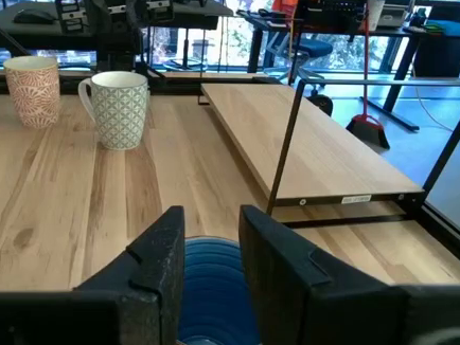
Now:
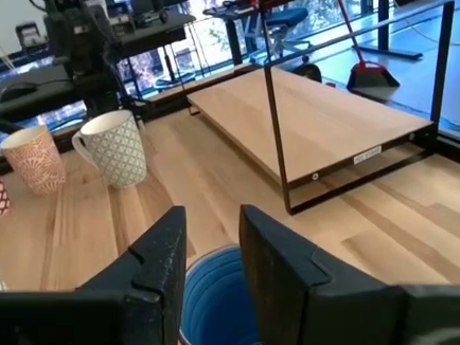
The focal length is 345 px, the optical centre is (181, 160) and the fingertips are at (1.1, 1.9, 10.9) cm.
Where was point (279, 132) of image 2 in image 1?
[287, 149]
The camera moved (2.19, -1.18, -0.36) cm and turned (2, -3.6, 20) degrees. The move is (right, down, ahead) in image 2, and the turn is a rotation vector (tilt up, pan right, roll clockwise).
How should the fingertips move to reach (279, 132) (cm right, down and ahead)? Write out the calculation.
Match in image 1: (287, 149)
Lens distortion: small
Without the rotation = (287, 149) rotated by (-2, 3.6, -20) degrees = (302, 121)
Disparity in x = 302 − 279 = 23 px
Pixels from centre = 302 − 181 = 121 px
Depth = (focal length × move right − pixels from centre × move ahead) ÷ disparity = (345 × 2.19 − 121 × (-0.36)) ÷ 23 = (755.55 − (-43.56)) ÷ 23 = 799.11 ÷ 23 = 34.7 cm
Right of the camera = (x − centre x) × depth ÷ focal length = (279 − 181) × 34.7 ÷ 345 = 9.9 cm
Down from the camera = (y − centre y) × depth ÷ focal length = (132 − 160) × 34.7 ÷ 345 = -2.8 cm
From the fingertips = (right, down, depth) − fingertips = (9.9, -2.8, 34.7) − (1.1, 1.9, 10.9) = (8.8, -4.7, 23.8) cm
Between the fingers? no
